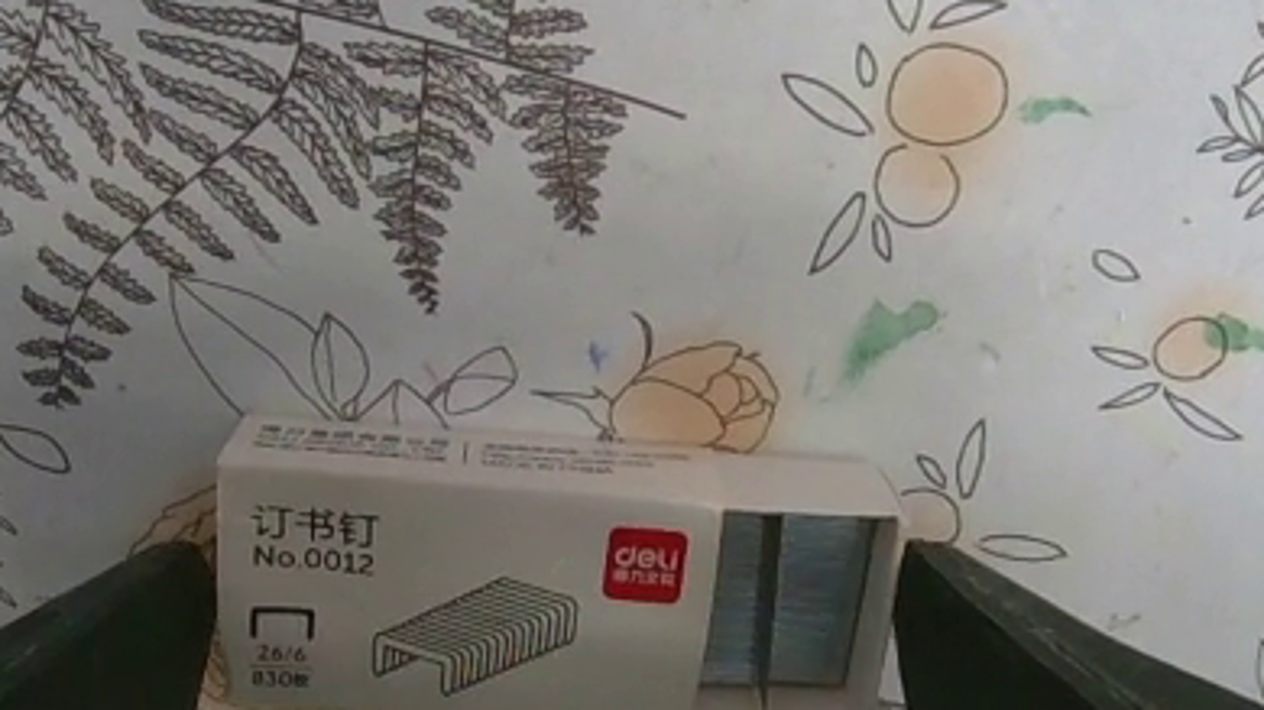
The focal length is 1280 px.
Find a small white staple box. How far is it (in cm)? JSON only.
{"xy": [406, 568], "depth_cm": 13.8}
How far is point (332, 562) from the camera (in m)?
0.14
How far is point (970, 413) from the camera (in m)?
0.15
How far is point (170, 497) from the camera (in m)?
0.15
